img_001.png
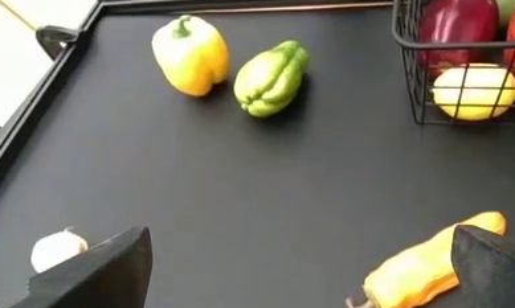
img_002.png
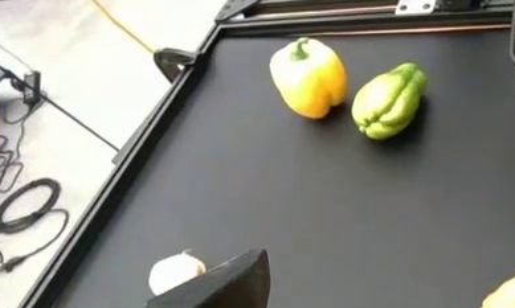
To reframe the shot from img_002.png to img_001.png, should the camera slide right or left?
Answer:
Right.
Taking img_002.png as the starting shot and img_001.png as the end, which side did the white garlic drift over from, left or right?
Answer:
Right.
